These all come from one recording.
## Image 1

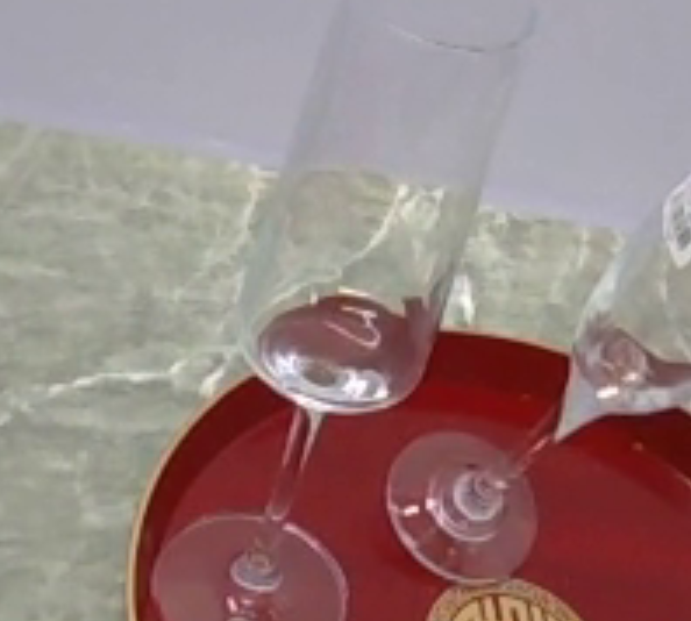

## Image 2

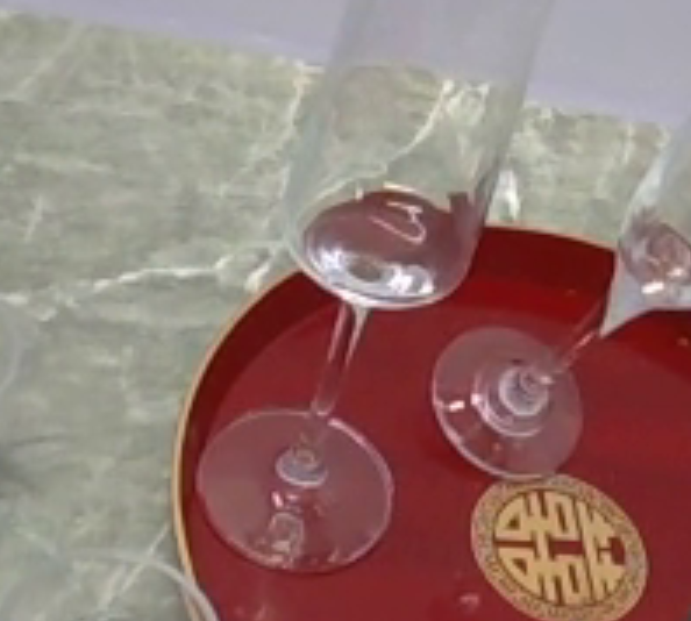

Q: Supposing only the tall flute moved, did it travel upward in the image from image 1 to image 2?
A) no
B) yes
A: B) yes
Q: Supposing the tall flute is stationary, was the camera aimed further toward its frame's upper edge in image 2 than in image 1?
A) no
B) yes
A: A) no
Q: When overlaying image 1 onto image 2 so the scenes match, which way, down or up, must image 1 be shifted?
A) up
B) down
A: A) up
